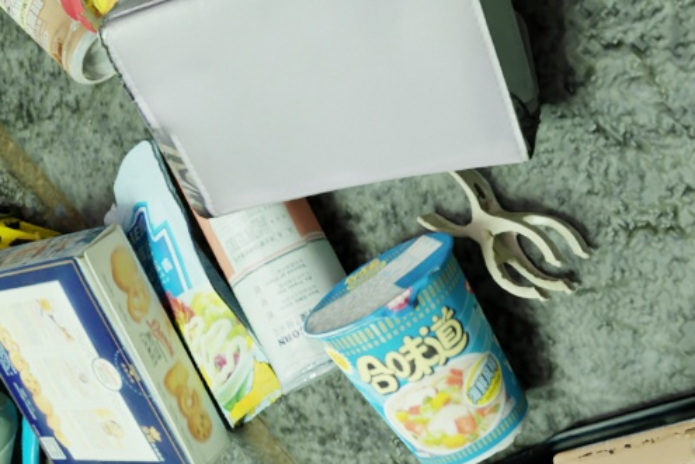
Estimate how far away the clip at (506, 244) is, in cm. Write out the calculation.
Opposite edges: (432, 213), (571, 293)
True span ≈ 8.9 cm
Span in pixels = √((571 − 432)² + (293 − 213)²) = 160 px
Focal length ≈ 1290 px
Distance from the camera = focal length × true span / span in pixels = 1290 × 8.9 / 160 = 71.8 cm
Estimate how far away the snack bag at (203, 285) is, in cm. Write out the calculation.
Opposite edges: (122, 161), (256, 416)
True span ≈ 19.6 cm
Span in pixels = √((256 − 122)² + (416 − 161)²) = 288 px
Distance from the camera = focal length × true span / span in pixels = 1290 × 19.6 / 288 = 87.8 cm
